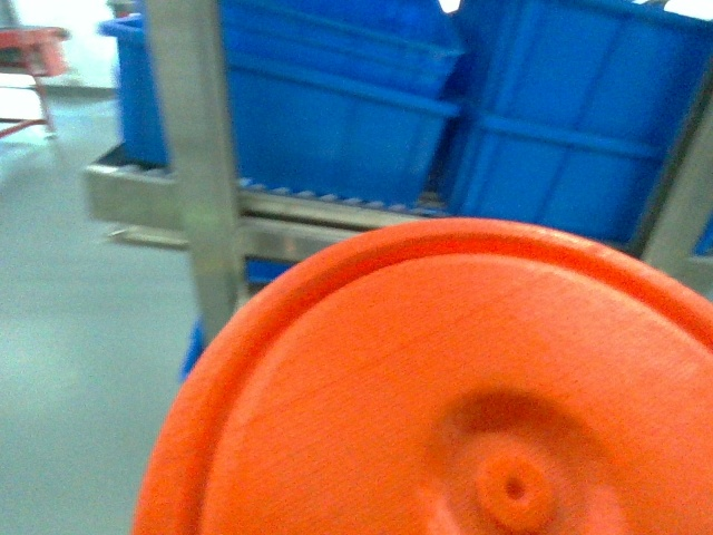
<question>Estimate depth: the point at (655,388). Use inches. Number only.</question>
<answer>3.1</answer>
<question>How far is it from the point at (609,236) over to the point at (676,134) in inches? Number only.</question>
<answer>6.6</answer>
<question>At what distance from the camera does the point at (676,134) appear in inches? Number only.</question>
<answer>24.5</answer>
<question>Which is closer: the point at (609,236), the point at (129,180)?</question>
<answer>point at (129,180)</answer>
<question>Give me the depth of the point at (135,135). Use inches. Number only.</question>
<answer>24.1</answer>
<question>what's the real distance the point at (655,388) to the point at (135,135)
Use inches. Number only.</question>
<answer>26.8</answer>
<question>the camera and the point at (368,437) less than 6.2 inches apart?</question>
<answer>yes</answer>
